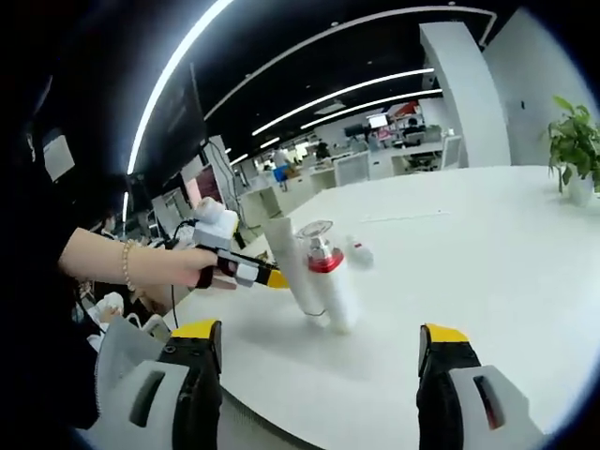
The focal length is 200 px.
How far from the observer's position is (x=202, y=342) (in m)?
0.078

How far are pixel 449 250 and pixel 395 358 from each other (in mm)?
261

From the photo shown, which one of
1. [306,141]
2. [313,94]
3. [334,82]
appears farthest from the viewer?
[306,141]

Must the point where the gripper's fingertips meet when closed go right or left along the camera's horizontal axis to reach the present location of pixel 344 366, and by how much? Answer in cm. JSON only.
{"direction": "right", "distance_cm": 3.2}

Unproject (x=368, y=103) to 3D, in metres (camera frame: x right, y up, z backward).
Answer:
(1.754, 4.049, -4.968)

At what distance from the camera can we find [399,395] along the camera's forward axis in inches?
5.99

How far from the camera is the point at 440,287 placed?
0.274m

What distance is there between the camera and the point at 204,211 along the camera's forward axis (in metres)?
0.269

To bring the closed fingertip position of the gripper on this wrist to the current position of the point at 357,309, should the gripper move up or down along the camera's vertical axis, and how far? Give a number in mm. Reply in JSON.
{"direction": "down", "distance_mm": 55}

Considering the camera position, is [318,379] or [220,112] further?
[220,112]

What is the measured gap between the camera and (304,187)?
2882mm

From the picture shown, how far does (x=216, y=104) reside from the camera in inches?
115.33

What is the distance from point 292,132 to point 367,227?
19.427 feet

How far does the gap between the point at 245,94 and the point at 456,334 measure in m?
4.276

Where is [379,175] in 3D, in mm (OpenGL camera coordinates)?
(820, 721, -2253)

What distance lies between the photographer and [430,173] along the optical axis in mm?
908

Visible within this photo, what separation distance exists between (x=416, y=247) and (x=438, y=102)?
6.460 metres

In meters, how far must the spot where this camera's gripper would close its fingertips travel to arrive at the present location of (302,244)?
0.121

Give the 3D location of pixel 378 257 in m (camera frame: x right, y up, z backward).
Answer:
(0.148, -0.050, -0.425)

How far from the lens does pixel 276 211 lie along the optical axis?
4222mm

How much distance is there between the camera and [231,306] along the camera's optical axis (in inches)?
17.02

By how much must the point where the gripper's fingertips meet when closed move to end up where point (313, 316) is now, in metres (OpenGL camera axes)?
(-0.009, -0.071, -0.162)

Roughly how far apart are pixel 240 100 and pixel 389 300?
437.1cm

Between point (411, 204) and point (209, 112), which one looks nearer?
point (411, 204)

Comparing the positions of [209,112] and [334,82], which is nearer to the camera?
[209,112]

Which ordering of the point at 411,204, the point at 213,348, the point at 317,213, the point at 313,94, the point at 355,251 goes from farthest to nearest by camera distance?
the point at 313,94, the point at 317,213, the point at 411,204, the point at 355,251, the point at 213,348

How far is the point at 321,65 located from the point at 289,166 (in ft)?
7.001
